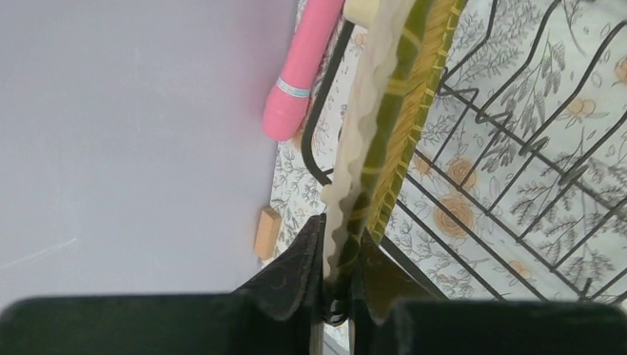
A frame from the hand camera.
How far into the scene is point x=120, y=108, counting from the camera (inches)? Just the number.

14.4

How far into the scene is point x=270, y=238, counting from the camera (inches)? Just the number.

22.2

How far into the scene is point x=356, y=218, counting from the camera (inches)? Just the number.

3.6

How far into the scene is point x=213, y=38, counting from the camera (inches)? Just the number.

15.6

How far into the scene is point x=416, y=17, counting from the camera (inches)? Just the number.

2.9

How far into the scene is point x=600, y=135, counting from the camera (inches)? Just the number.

10.3

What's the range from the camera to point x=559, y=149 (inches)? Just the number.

11.2

